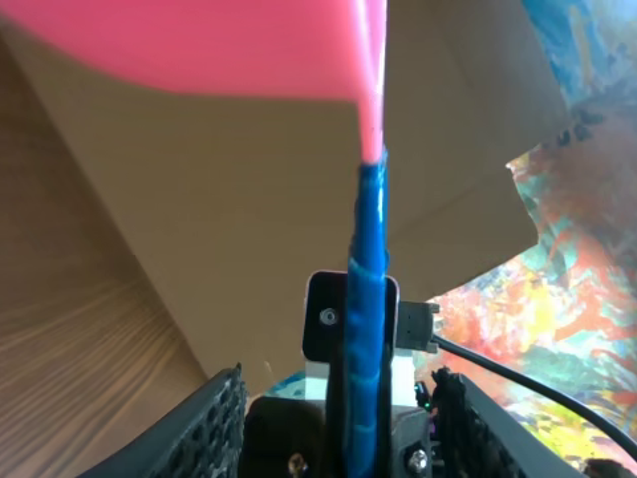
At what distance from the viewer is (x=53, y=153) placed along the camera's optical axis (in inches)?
29.16

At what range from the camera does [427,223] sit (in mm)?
789

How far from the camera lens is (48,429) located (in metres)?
0.475

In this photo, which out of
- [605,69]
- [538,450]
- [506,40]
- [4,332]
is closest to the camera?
[538,450]

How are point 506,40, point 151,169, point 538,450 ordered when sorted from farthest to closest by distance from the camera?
1. point 151,169
2. point 506,40
3. point 538,450

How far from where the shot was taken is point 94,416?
0.547 m

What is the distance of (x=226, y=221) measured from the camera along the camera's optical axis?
814mm

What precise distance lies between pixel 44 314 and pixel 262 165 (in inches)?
15.86

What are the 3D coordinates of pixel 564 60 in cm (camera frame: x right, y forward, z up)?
(149.1, 249.1, 108.2)

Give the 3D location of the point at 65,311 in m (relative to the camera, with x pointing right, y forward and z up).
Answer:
(-0.330, 0.586, -0.095)

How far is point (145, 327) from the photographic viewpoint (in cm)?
75.1

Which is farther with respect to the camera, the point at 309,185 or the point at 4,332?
the point at 309,185

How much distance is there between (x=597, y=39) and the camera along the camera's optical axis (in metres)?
2.414

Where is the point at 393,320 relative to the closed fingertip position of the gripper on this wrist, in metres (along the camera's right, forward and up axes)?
(0.029, 0.105, -0.004)

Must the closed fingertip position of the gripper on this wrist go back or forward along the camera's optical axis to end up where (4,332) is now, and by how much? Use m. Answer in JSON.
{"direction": "forward", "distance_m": 0.391}

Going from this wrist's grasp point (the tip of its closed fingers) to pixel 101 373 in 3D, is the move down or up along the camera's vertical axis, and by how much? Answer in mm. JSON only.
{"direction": "down", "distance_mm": 147}

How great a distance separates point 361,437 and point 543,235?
2971mm

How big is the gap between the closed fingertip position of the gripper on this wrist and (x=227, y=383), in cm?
2.6

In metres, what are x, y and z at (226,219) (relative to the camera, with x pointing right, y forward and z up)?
(-0.169, 0.813, 0.036)

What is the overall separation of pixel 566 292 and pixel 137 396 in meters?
2.812

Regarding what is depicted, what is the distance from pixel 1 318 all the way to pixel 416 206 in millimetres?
617

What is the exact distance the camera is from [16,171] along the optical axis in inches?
24.96

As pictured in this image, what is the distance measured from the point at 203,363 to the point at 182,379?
9.3 cm

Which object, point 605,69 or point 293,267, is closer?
point 293,267

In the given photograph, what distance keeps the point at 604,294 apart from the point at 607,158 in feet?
2.880

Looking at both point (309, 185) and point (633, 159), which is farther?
point (633, 159)

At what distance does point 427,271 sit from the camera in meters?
0.809
